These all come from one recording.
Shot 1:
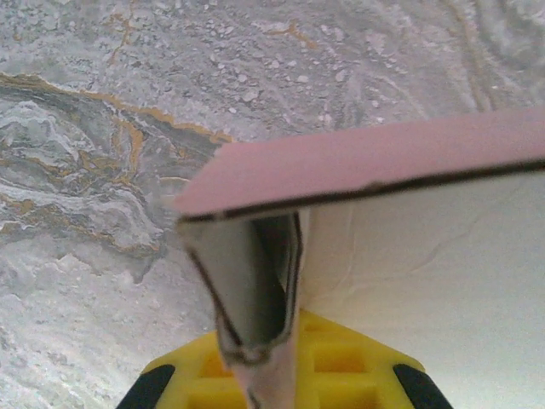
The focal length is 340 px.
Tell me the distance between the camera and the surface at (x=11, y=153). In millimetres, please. 127
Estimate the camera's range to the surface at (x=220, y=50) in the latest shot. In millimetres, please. 133
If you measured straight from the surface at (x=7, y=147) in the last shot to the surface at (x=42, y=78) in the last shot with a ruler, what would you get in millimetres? 30
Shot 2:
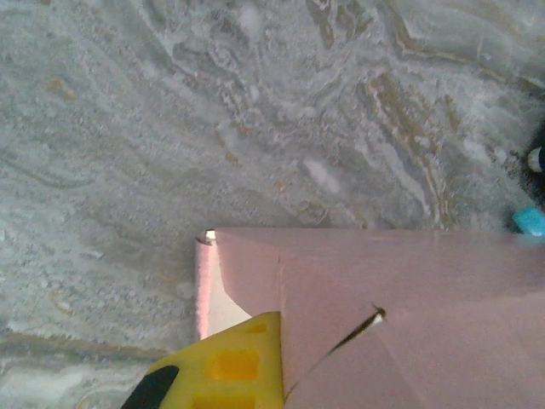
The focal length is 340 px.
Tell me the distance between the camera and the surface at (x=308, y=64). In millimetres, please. 228
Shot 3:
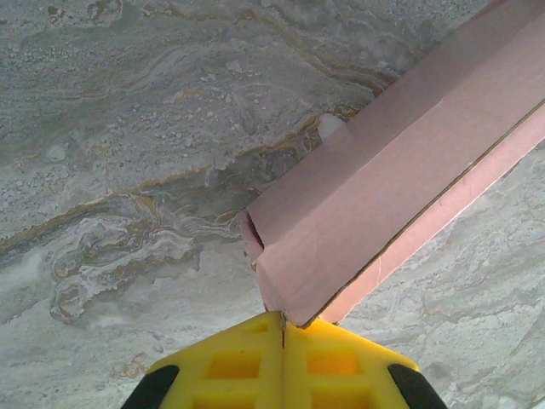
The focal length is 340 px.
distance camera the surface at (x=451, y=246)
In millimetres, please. 256
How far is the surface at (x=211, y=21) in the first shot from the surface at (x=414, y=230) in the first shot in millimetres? 120
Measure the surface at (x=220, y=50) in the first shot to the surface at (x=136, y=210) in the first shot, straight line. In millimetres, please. 72
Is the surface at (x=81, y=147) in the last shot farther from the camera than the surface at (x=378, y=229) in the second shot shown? No.
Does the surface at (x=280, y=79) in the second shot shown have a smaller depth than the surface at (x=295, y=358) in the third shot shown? No.
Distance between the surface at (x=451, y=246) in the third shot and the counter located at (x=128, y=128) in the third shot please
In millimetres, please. 248
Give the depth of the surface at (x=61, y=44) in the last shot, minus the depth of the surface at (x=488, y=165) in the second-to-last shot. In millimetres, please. -92
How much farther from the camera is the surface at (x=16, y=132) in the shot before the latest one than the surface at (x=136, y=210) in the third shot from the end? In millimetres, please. 33
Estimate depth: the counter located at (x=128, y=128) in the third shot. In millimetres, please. 214
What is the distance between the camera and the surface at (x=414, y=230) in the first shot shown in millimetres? 141
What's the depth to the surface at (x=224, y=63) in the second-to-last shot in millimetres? 206
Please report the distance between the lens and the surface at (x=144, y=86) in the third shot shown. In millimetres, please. 212
